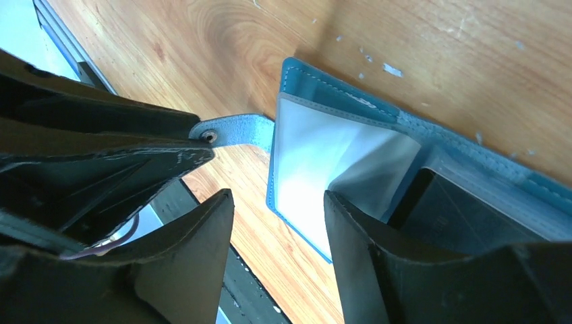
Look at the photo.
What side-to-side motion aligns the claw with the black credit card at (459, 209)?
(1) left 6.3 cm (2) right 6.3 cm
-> 2
